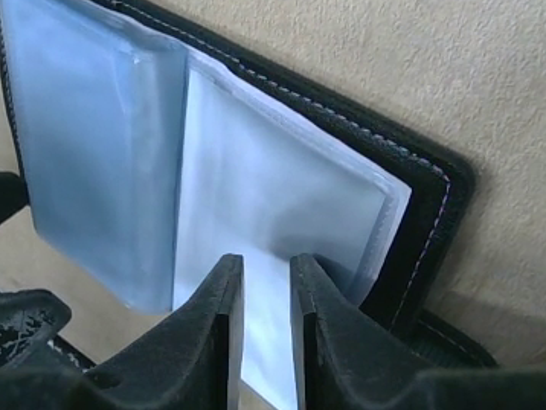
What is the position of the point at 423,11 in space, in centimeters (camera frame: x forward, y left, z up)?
(10.7, -2.7, 3.5)

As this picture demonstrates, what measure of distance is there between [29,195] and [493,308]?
0.520 feet

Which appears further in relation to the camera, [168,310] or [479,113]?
[168,310]

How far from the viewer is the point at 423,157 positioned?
113mm

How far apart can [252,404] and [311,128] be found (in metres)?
0.116

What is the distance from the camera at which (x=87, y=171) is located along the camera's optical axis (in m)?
0.176

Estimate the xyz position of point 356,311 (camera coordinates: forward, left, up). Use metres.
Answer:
(0.103, -0.014, -0.018)

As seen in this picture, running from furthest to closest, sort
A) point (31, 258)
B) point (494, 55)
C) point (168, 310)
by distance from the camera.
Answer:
point (31, 258), point (168, 310), point (494, 55)

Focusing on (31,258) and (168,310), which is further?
(31,258)

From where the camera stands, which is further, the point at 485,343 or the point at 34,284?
the point at 34,284

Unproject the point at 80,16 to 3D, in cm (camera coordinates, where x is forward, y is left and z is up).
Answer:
(15.0, 4.9, 4.8)

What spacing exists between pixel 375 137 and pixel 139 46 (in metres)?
0.062

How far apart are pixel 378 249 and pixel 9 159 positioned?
0.582ft

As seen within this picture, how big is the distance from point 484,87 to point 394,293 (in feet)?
0.158

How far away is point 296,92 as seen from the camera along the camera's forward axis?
12.7cm

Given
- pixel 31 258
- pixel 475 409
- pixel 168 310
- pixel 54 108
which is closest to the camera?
pixel 475 409

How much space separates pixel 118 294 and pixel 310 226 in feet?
0.288

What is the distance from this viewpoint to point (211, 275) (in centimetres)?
12.7

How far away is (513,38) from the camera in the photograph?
99 millimetres

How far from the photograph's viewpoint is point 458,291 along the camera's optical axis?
12.8 centimetres

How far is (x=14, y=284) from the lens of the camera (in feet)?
1.006

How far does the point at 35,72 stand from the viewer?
170 millimetres

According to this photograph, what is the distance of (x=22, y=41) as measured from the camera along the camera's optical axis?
0.549 feet
